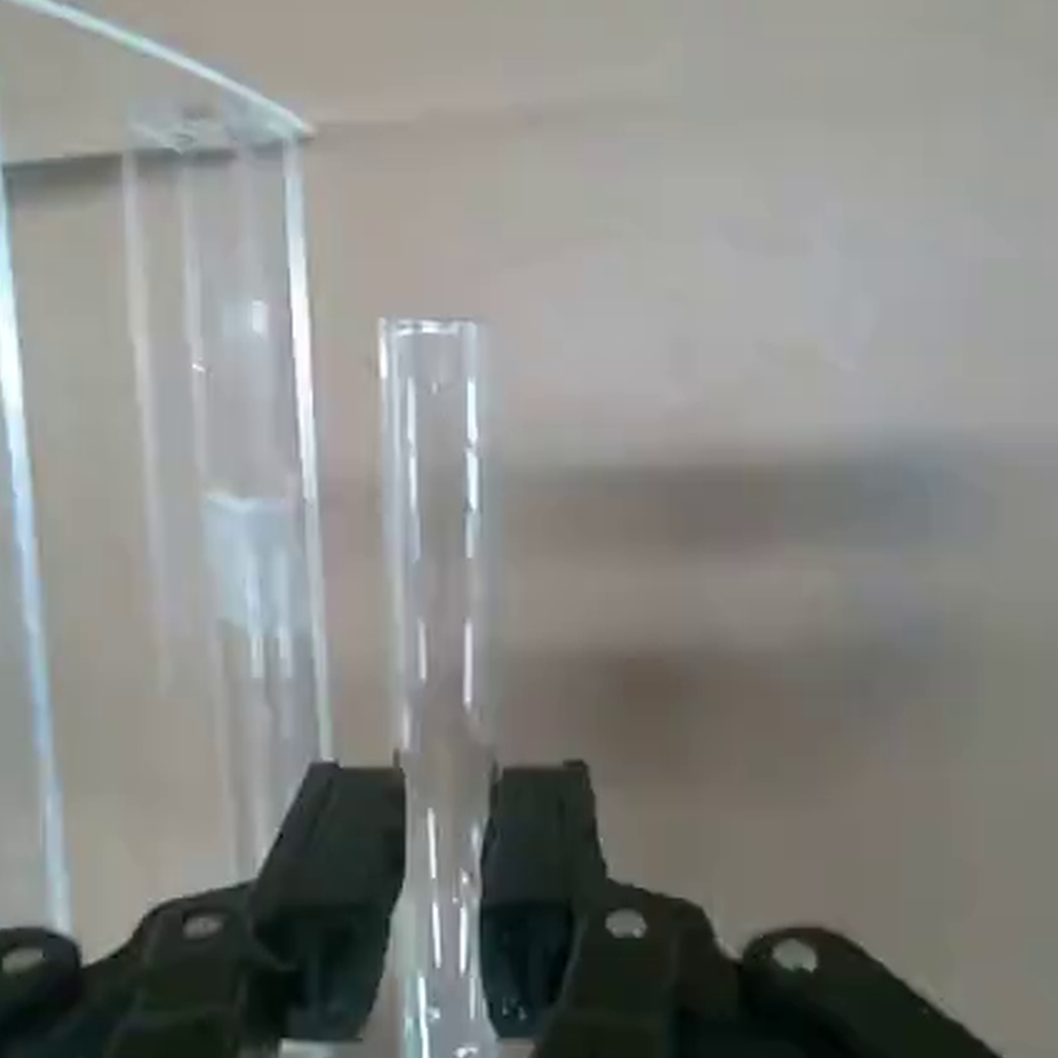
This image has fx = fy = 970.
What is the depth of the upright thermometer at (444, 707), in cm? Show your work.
Real size ≈ 3.2 cm
Opposite edges: (394, 709), (487, 706)
Apparent size = √((487 - 394)² + (709 - 706)²) = 93 px
Distance = focal length × real size / apparent size = 970 × 3.2 / 93 = 33.4 cm
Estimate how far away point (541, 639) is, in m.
0.328
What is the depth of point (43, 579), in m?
0.361
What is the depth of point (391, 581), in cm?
33.4
